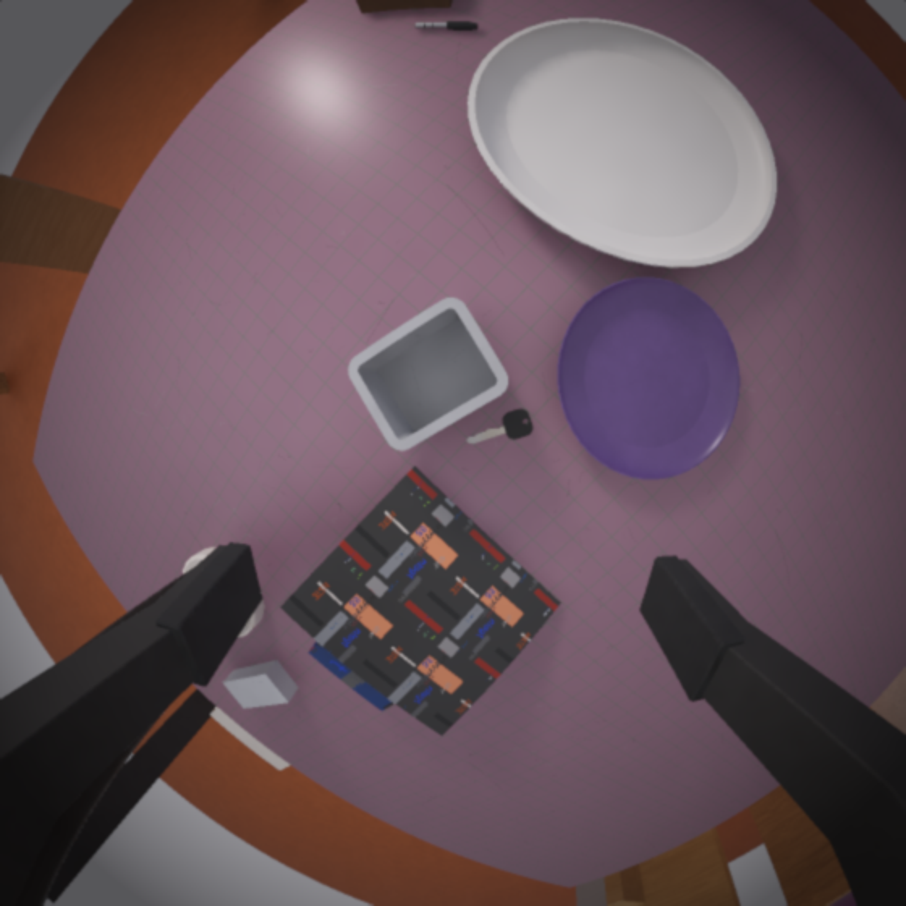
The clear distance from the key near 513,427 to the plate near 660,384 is 24 millimetres.
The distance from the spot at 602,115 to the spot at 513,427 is 254 millimetres.
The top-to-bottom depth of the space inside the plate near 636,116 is 19 millimetres.
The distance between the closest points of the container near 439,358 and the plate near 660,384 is 32 millimetres.
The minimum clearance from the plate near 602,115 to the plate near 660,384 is 8 millimetres.
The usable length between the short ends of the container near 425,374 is 67 millimetres.
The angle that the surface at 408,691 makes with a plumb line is 62°.
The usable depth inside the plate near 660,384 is 12 millimetres.
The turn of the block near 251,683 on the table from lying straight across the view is 28°.
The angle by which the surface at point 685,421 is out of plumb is 89°.
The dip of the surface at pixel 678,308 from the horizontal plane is 26°.
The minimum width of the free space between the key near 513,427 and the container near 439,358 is 14 millimetres.
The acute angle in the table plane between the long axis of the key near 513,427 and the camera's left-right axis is 20°.
